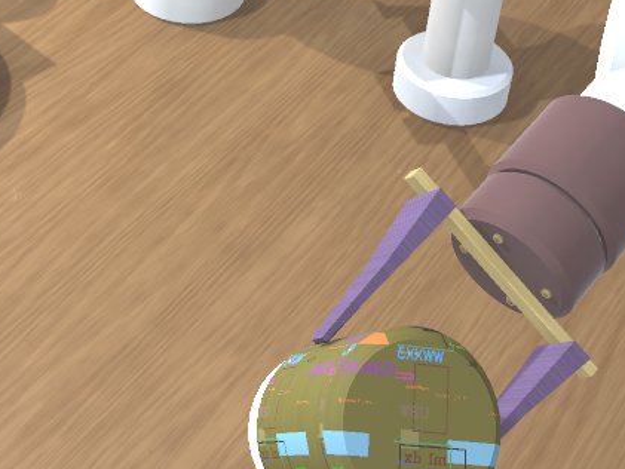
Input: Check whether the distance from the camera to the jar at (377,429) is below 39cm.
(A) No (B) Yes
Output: (A)
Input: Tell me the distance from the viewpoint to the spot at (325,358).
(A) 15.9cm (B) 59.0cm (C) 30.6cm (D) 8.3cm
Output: (B)
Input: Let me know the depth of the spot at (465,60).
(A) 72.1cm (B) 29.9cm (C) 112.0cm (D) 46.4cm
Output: (C)
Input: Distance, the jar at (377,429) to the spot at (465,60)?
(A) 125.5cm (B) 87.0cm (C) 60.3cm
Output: (C)
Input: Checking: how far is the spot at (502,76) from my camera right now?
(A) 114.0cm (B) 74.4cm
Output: (A)
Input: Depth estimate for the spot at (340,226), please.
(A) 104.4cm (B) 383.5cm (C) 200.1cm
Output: (A)
